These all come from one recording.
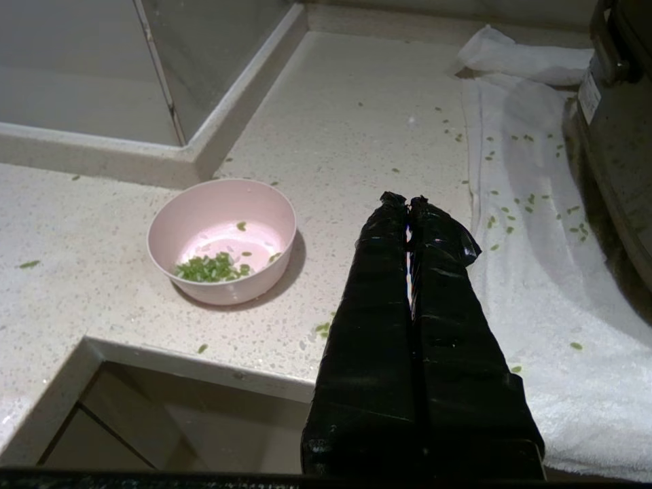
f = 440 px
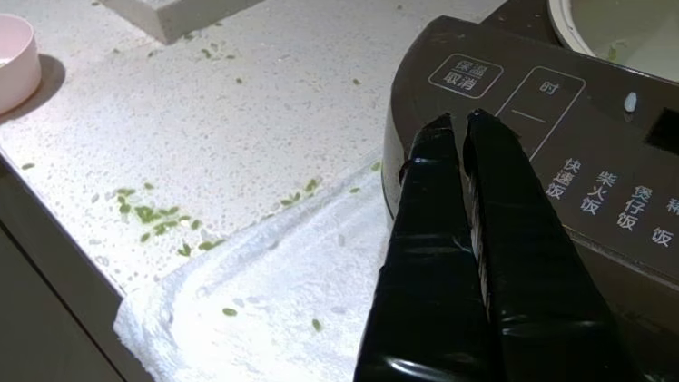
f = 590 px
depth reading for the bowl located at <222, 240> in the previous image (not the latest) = 42.0 cm
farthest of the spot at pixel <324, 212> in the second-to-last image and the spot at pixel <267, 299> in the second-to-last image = The spot at pixel <324, 212> in the second-to-last image
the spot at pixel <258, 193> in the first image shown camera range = 40.5 cm
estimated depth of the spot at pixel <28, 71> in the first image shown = 42.1 cm
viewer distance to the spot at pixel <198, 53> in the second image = 58.1 cm
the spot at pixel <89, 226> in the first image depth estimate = 43.5 cm
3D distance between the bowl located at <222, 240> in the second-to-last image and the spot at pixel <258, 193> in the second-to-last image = 5.7 cm
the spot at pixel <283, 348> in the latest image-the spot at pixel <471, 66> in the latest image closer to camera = The spot at pixel <471, 66> in the latest image
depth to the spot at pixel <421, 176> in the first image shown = 47.3 cm
